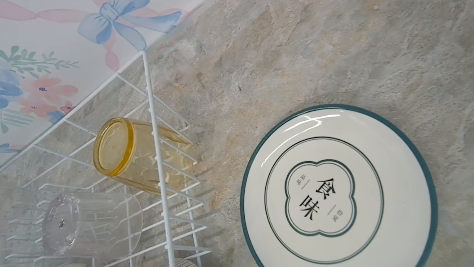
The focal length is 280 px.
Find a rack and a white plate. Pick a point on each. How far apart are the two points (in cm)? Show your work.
Rack: at (8, 258), depth ≈ 60.7 cm
White plate: at (337, 195), depth ≈ 27.3 cm
Offset across the image ≈ 61.9 cm
Depth offset = 60.7 - 27.3 = 33.4 cm
Total distance = √(offset across the image² + depth offset²) = √(61.9² + 33.4²) = 70.3 cm
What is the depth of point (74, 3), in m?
0.443
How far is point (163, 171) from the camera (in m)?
0.254
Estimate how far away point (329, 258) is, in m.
0.262
